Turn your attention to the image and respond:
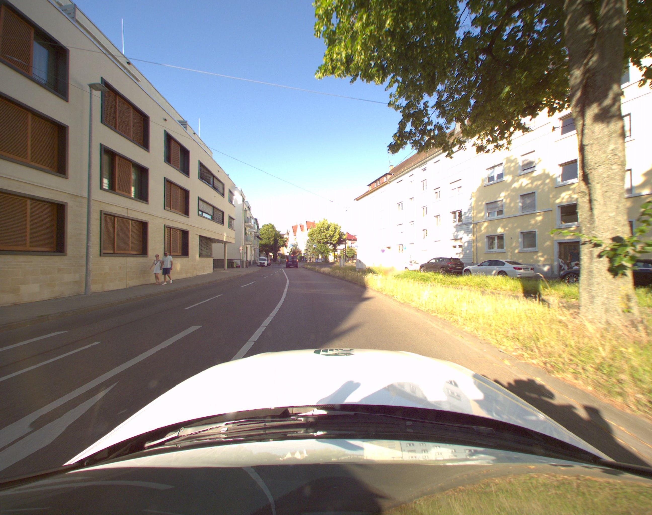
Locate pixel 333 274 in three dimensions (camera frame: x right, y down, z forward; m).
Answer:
(0.27, 1.51, 19.60)

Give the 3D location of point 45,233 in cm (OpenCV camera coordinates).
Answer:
(-1066, -82, 911)

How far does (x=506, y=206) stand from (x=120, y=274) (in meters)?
27.0

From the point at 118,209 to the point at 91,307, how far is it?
20.5ft

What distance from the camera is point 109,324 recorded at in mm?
6084

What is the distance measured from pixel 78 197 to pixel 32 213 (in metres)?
1.65

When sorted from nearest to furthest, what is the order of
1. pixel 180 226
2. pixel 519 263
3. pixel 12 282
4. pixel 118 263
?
1. pixel 12 282
2. pixel 118 263
3. pixel 519 263
4. pixel 180 226

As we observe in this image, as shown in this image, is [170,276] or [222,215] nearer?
[170,276]

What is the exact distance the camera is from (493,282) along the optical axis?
11.3 meters

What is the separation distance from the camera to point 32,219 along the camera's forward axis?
8682mm

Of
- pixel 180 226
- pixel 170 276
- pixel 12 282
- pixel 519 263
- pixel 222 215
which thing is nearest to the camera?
pixel 12 282

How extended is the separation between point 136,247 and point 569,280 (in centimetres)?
2326

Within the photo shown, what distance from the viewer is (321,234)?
213ft

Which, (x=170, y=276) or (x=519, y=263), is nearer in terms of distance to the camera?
(x=170, y=276)

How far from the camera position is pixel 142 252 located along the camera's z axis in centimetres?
1394

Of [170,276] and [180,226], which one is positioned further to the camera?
[180,226]

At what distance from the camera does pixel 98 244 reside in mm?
10923

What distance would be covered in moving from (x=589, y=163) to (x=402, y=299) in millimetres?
5138

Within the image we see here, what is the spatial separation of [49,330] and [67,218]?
618 centimetres

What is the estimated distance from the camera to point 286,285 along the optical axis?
14.0 m

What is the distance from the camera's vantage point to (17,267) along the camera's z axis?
26.5 feet

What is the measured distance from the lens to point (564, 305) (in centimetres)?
466

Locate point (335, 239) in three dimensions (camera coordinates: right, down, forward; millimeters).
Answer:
(1183, -4435, 64398)
